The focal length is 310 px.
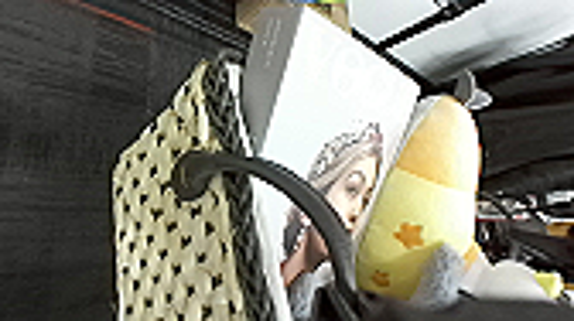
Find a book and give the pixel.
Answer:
(333, 128)

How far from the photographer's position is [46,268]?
587mm

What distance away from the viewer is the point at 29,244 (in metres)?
0.575

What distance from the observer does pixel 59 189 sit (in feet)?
2.043

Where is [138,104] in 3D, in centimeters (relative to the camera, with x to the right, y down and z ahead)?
(-36.4, -16.4, 77.0)

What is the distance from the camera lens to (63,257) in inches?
23.92

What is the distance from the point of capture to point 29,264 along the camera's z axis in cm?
57.1

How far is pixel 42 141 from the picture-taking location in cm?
61.2

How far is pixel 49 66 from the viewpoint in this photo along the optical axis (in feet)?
2.123

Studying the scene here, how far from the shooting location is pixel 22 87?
1.992ft

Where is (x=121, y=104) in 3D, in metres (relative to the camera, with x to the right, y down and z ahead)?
(-0.392, -0.158, 0.740)

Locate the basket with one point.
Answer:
(175,213)

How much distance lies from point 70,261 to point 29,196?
14.9cm

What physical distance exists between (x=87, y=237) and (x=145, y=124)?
299mm

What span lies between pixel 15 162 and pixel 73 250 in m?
0.202

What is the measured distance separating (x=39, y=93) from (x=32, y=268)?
0.347 meters
